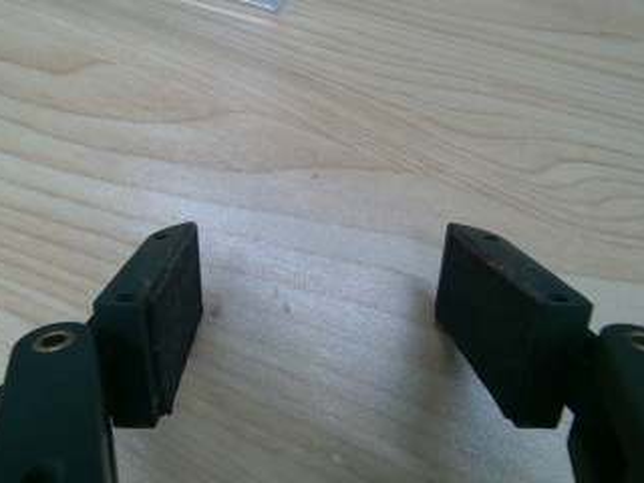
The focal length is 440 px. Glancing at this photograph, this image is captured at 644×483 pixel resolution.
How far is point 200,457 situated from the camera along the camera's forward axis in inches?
3.45

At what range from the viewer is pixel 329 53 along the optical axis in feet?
0.50

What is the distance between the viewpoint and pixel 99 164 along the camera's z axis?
0.398 ft

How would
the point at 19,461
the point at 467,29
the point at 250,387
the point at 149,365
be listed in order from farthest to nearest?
the point at 467,29 → the point at 250,387 → the point at 149,365 → the point at 19,461

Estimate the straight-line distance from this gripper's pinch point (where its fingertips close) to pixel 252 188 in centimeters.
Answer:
2.8

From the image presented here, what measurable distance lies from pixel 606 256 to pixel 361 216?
65 mm

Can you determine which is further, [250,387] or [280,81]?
[280,81]

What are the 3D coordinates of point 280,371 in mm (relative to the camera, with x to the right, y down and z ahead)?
(-10, 29, 98)

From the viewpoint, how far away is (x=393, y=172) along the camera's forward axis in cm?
12.9

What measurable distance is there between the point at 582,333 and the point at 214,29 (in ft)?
0.49

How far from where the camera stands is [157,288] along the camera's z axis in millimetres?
66

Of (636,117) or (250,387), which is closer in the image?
(250,387)

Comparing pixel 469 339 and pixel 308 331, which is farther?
pixel 308 331

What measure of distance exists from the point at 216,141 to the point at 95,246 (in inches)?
1.82

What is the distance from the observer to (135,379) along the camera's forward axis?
6.3cm

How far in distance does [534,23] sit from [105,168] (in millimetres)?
162

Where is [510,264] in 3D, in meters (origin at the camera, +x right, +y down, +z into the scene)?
(0.031, 0.004, 0.076)

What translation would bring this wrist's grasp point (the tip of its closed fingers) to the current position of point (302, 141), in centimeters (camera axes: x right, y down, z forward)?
(-0.4, -3.4, 2.1)

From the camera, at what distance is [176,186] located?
12.0cm

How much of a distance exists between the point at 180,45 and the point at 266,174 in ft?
0.21

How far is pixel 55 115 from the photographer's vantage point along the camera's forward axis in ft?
0.42

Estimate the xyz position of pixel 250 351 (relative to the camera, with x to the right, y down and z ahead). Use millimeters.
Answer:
(-17, 25, 99)

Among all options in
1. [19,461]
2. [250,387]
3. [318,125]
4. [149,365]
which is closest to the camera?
[19,461]

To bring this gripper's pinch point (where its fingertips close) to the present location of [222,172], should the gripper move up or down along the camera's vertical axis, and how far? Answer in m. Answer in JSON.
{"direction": "up", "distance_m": 0.024}

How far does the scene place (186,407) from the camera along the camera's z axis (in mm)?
92

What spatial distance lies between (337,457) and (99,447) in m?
0.06

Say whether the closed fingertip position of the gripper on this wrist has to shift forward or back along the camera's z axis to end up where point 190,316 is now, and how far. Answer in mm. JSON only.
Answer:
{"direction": "back", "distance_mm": 26}
